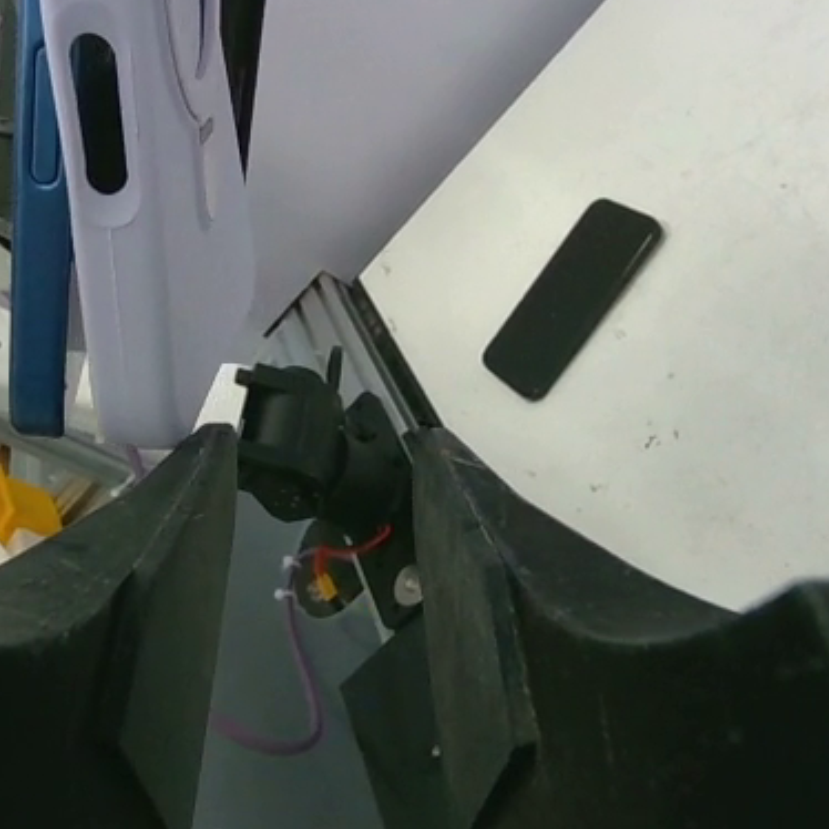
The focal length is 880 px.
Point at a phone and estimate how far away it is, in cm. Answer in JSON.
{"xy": [615, 238], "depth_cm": 59.6}
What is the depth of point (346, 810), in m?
0.545
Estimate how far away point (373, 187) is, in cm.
84.1
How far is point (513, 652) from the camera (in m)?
0.071
